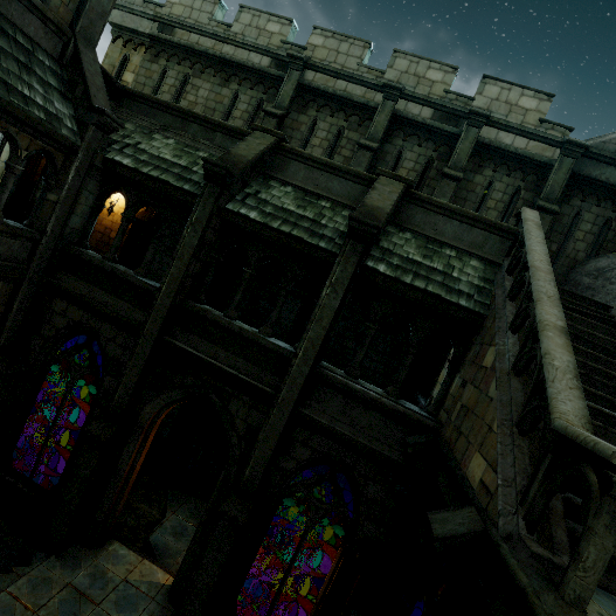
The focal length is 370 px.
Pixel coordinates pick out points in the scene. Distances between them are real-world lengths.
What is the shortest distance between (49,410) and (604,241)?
19.0 metres

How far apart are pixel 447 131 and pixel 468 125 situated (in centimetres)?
63

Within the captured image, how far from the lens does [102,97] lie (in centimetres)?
892

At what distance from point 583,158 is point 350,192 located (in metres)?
7.62

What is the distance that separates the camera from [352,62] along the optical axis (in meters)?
12.7

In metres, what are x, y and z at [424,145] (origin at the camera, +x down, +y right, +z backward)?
(-5.41, 3.87, -12.39)

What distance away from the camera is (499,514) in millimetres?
4036

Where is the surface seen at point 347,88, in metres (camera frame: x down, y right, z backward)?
(-7.52, 1.35, -12.67)

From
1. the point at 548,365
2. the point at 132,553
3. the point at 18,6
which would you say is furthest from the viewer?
the point at 132,553

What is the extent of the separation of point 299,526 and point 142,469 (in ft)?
22.5

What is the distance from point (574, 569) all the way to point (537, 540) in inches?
33.1

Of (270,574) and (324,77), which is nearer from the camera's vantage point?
(270,574)

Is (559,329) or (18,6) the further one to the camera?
(18,6)

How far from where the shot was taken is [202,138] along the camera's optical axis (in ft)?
33.7

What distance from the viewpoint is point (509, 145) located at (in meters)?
11.7

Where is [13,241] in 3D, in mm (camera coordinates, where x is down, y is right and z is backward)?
(-1528, -6684, -8323)

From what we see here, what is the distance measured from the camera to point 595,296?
10.8 m

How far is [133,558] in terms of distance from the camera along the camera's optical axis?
922 centimetres

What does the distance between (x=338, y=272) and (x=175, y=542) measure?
368 inches

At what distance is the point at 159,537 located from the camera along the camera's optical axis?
35.6 feet

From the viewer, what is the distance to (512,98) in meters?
11.8

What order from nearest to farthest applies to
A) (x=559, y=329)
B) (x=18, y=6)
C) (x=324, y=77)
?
1. (x=559, y=329)
2. (x=18, y=6)
3. (x=324, y=77)

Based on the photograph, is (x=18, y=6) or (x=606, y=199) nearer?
(x=18, y=6)
